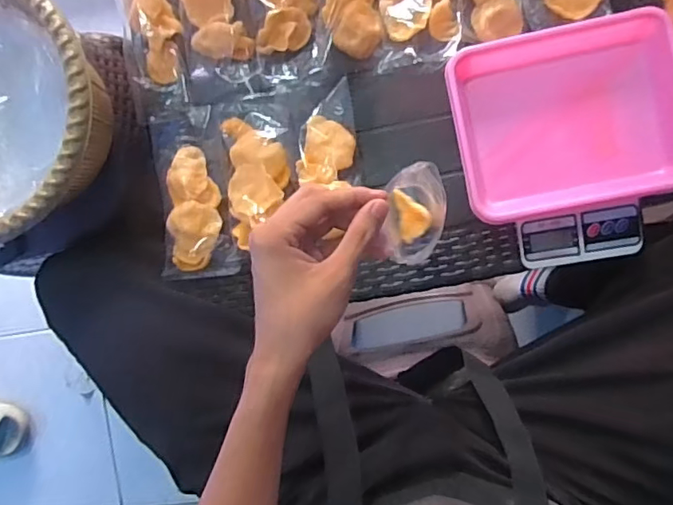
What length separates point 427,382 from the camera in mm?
604

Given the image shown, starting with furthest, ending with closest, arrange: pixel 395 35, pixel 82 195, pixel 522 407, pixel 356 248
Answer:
pixel 82 195 > pixel 395 35 > pixel 522 407 > pixel 356 248

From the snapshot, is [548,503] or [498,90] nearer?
[548,503]

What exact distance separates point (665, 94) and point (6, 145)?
2.261 ft

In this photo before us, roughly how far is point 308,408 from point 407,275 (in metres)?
0.195

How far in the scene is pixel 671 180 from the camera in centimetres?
51.9

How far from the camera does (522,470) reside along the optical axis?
1.484ft

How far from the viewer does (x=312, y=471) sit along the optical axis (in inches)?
19.66

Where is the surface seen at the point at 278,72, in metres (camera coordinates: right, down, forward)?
(-0.065, -0.209, 0.627)

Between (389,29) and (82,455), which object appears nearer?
(389,29)

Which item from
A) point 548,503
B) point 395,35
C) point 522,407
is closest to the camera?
point 548,503

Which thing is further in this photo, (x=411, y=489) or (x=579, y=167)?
(x=579, y=167)

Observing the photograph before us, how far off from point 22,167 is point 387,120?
0.403 meters

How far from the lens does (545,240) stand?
581 mm

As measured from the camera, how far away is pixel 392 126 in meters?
0.624

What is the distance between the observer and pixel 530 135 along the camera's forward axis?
0.563m

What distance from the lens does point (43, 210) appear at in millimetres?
546

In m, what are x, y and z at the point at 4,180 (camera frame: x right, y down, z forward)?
(-0.356, -0.078, 0.601)

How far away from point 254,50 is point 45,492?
1.120 metres

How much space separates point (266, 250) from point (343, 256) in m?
0.052

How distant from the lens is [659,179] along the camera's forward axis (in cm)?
52.6

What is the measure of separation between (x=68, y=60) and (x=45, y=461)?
1.018m

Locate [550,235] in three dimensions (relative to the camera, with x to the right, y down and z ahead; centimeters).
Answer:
(23.8, -1.9, 58.0)
